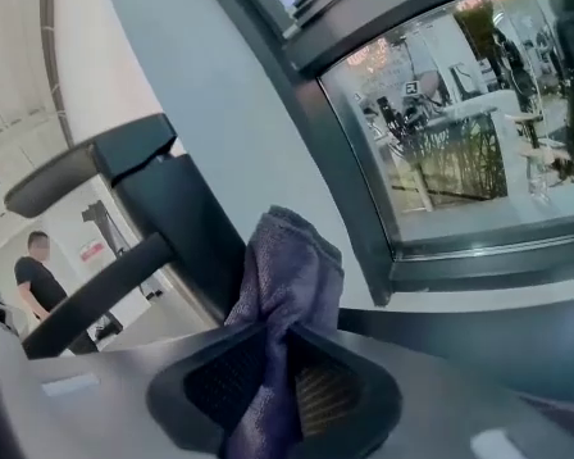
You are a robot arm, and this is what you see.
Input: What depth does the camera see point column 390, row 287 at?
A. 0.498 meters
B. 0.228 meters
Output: A.
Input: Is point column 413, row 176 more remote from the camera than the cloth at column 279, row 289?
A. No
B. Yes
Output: B.
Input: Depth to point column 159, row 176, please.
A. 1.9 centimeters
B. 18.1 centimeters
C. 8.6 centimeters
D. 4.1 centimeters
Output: C.
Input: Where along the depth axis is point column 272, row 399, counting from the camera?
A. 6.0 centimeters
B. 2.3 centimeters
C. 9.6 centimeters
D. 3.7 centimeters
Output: C.
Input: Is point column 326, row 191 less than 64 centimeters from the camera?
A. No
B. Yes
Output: B.
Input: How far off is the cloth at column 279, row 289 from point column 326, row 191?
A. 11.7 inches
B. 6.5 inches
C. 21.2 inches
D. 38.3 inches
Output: A.
